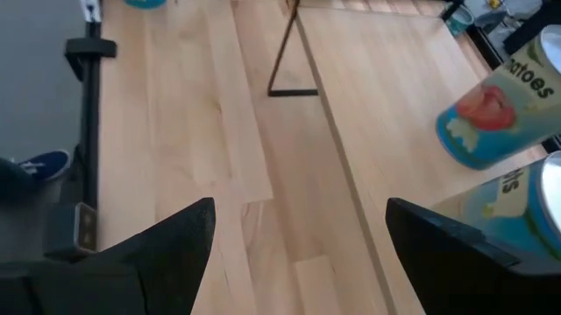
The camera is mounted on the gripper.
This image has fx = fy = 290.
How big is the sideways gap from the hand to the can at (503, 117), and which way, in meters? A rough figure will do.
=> Roughly 0.16m to the right.
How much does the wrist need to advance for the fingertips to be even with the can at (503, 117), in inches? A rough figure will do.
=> 4in ahead.
